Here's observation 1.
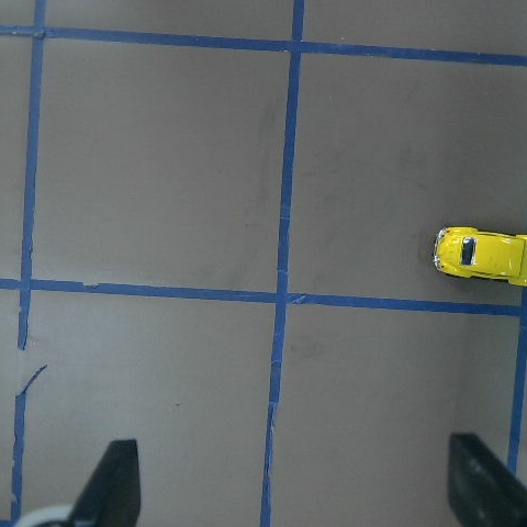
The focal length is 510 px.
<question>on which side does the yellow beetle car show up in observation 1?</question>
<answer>right</answer>
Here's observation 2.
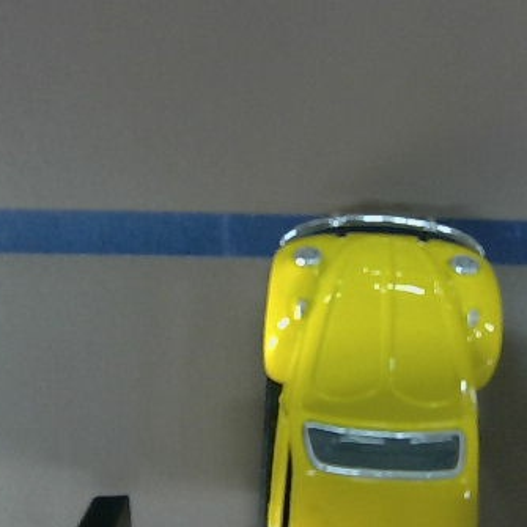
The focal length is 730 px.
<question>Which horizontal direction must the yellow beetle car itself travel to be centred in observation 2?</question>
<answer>left</answer>
